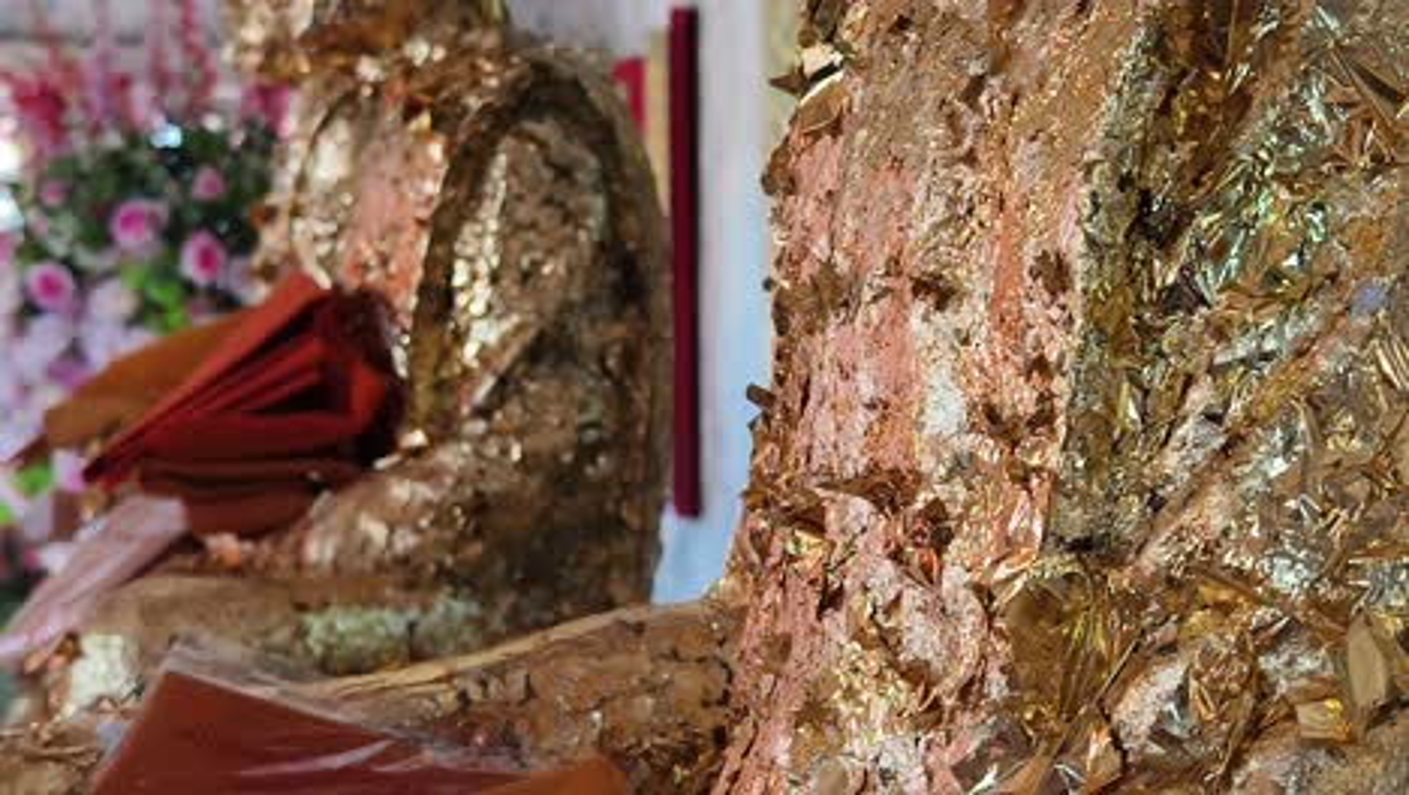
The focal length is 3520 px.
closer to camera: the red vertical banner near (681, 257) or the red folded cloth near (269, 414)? red folded cloth
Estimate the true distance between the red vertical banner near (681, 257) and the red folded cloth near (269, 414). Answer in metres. 1.649
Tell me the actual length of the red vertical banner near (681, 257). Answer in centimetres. 71.3
